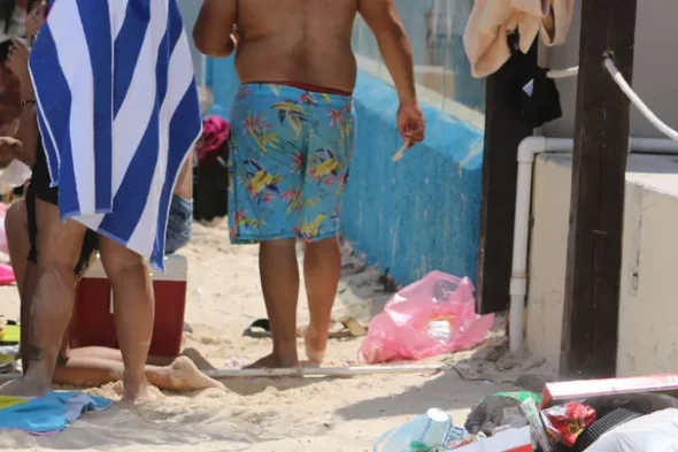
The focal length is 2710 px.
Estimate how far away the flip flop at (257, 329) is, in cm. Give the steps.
Endpoints: (243, 332), (271, 332)
Actual size ~ 13.0 cm
Size in pixels = 271 - 243 = 28 px
Depth = focal length * actual size / size in pixels = 2710 * 13.0 / 28 = 1258.2 cm
